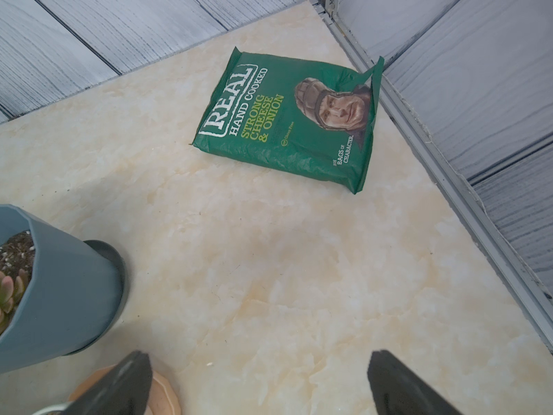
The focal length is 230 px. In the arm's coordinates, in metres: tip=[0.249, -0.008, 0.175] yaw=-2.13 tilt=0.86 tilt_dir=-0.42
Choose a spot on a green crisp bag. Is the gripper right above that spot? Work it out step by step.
Green crisp bag: pixel (286, 118)
Where the gripper would land: (286, 329)
Error right in the picture ≈ 0.009 m
Error up in the picture ≈ 0.245 m
Picture right, in the arm's axes = (cos(yaw), sin(yaw)) = (cos(-2.13), sin(-2.13)) = (-0.531, -0.848)
Picture up, in the arm's axes = (-sin(yaw), cos(yaw)) = (0.848, -0.531)
Move = error right × picture right + error up × picture up = 0.009 × (-0.531, -0.848) + 0.245 × (0.848, -0.531) = (0.203, -0.138) m
New position = tip + move = (0.249, -0.008) + (0.203, -0.138) = (0.452, -0.146) m
Distance to move = √(0.203² + (-0.138)²) = 0.245 m
Lined up (within 0.02 m)? 0.245 ≥ 0.02, so no
